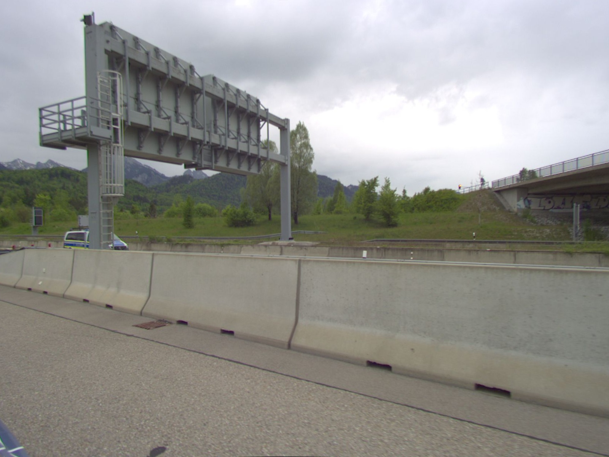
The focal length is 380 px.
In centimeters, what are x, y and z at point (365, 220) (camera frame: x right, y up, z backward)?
(925, 120, -5800)

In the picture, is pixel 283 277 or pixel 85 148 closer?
pixel 283 277

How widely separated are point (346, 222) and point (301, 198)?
8.51m

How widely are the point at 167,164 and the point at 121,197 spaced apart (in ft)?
19.0

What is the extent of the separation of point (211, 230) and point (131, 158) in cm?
4408

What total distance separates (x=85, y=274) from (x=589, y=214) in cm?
6100

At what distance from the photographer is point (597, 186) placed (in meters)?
49.7

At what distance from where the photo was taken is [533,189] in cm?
5522

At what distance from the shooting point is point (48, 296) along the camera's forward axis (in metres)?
9.38

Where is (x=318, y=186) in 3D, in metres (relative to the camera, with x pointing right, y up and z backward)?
(1.89, 5.96, -54.96)

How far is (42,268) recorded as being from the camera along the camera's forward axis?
10240mm

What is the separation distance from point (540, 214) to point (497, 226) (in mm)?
8598

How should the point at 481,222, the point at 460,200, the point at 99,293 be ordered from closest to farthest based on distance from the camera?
the point at 99,293 → the point at 481,222 → the point at 460,200

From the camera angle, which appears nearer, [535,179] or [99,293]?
[99,293]

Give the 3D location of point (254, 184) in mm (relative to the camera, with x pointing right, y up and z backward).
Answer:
(-8260, 7045, -61487)

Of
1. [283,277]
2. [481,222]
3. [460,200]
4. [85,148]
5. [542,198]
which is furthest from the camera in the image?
[460,200]

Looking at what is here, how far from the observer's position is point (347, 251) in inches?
962

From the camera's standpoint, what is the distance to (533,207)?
56293 millimetres

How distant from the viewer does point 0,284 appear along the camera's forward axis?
11.6 metres

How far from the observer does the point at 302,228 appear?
5468cm

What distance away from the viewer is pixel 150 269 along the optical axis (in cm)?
709

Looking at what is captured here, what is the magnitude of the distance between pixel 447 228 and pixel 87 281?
44.6 meters

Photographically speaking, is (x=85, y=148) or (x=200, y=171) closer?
(x=85, y=148)
